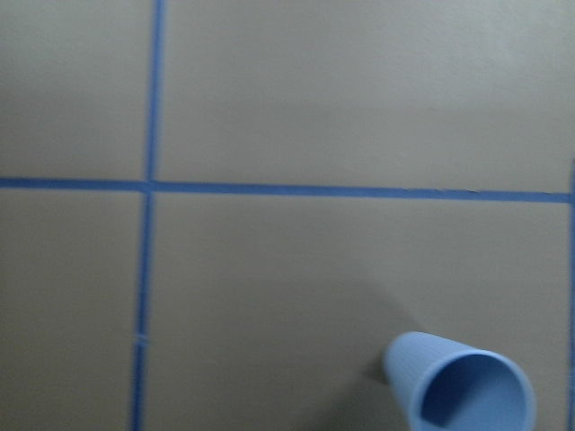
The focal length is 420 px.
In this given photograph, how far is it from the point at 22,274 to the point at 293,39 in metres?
0.321

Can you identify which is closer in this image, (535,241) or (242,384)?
(242,384)

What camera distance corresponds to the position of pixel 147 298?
36.8 centimetres

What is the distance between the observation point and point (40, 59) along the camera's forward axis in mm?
372

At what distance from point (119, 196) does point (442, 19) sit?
344 millimetres

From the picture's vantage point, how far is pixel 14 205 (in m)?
0.364

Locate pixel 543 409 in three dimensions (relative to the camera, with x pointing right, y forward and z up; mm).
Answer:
(239, 388, -179)

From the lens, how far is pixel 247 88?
384mm

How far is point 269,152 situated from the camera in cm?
38.2

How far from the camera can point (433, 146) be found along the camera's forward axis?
0.393 metres

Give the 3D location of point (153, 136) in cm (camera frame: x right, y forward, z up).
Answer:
(-12.1, 37.6, 7.4)

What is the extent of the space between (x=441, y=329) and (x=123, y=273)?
0.958 ft

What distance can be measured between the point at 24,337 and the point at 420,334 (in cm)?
34.4

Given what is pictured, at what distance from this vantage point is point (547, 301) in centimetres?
39.4

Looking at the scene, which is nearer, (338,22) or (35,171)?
(35,171)

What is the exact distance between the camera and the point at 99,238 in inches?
14.48

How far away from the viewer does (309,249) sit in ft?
1.248

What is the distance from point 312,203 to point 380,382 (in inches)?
6.86

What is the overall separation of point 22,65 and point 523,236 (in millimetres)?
485

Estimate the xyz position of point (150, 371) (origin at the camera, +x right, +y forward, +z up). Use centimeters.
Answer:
(-12.0, 36.5, -13.4)
